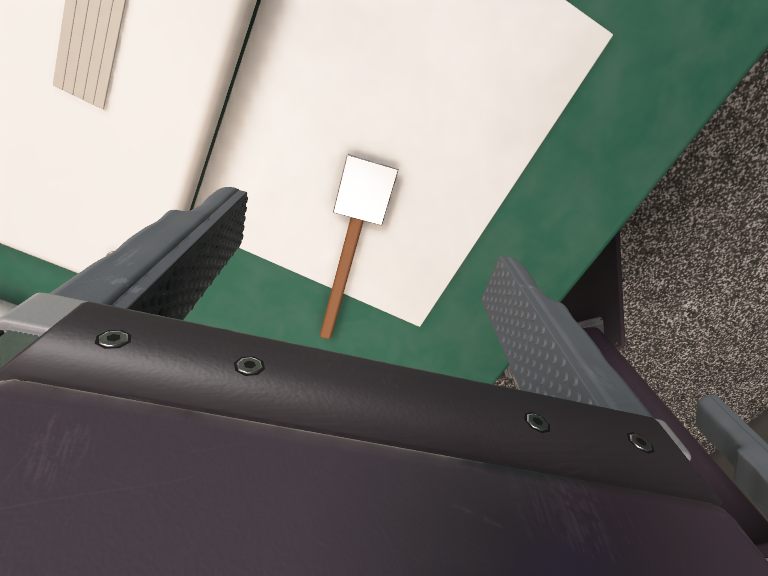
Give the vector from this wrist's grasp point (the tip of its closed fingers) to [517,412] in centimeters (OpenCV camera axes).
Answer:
(2.9, 3.9, -11.0)

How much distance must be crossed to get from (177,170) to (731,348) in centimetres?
179.5

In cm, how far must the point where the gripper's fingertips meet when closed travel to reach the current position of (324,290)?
30.1

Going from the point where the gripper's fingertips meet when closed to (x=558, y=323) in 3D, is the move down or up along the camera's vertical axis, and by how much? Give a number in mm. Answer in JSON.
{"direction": "down", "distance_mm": 29}

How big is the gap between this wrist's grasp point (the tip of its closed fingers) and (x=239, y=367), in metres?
0.12

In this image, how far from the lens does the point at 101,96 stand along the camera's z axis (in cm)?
34.7

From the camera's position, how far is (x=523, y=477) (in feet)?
0.20

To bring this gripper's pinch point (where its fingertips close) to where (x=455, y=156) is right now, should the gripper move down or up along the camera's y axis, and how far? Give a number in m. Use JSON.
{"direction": "up", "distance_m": 0.112}

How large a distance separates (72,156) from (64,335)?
0.40m

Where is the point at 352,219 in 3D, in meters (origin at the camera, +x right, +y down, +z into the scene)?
(-0.032, -0.070, 0.429)

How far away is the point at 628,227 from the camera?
124.1 centimetres

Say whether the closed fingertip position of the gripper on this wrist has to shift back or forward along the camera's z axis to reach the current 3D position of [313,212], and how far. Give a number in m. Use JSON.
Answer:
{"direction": "forward", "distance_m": 0.248}

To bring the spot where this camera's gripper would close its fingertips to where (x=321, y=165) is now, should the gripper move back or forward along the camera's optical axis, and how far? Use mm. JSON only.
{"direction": "forward", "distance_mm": 226}

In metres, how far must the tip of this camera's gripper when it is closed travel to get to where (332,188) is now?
0.26

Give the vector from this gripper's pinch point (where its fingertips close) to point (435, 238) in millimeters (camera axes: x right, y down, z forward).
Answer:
(60, -36, 264)

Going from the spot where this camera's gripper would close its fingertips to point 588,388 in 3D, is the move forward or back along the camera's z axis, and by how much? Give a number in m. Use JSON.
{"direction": "back", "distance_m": 0.075}

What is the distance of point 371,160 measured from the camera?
1.344 feet

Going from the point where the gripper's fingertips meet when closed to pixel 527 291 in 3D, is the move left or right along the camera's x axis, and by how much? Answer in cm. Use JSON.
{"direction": "right", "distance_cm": 5.9}

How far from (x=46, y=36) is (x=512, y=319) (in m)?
0.41

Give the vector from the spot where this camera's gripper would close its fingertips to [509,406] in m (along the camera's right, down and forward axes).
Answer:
(0.028, 0.039, -0.109)
